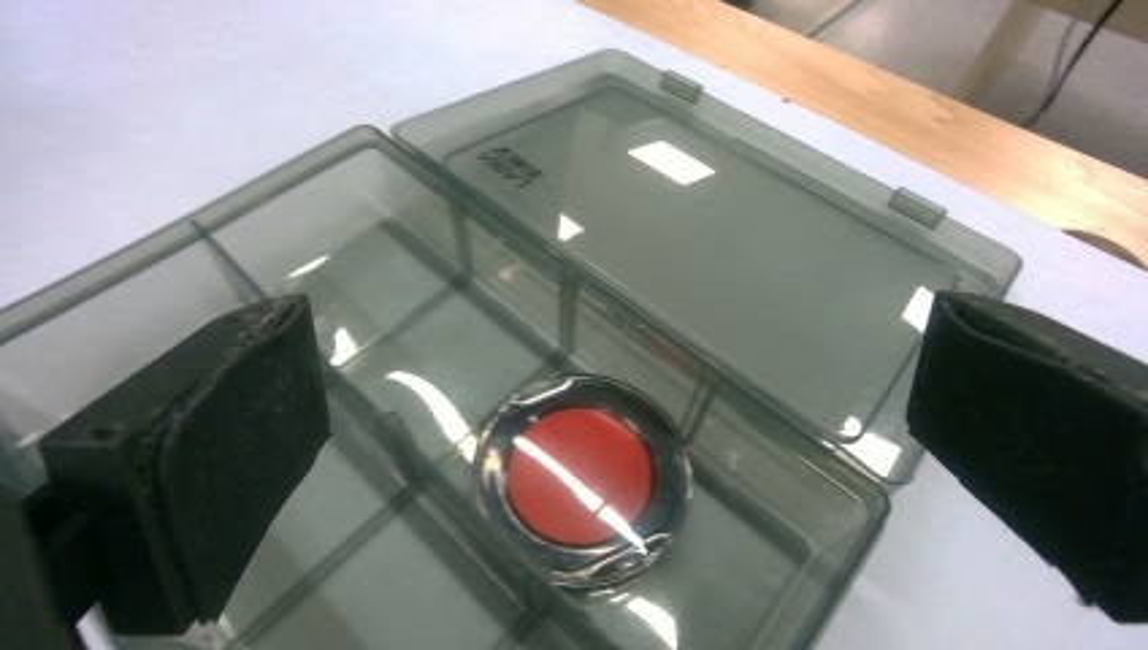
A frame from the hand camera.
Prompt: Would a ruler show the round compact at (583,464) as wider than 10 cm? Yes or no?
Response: no

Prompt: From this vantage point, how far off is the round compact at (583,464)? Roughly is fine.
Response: 7 in

